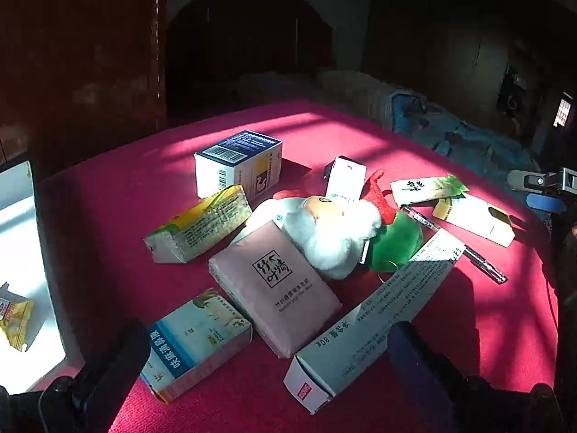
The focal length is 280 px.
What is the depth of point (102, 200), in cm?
27.2
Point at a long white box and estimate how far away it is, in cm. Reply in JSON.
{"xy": [373, 323], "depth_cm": 14.2}
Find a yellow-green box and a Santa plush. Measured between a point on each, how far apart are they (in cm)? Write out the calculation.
Yellow-green box: at (198, 224), depth ≈ 19.2 cm
Santa plush: at (332, 231), depth ≈ 17.7 cm
Difference across the image ≈ 8.9 cm
Depth difference = 19.2 − 17.7 = 1.5 cm
Distance = √(difference across the image² + depth difference²) = √(8.9² + 1.5²) = 9.0 cm
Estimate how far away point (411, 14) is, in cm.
234.6
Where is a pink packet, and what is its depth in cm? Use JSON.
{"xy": [274, 286], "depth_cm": 16.2}
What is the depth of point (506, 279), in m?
0.23
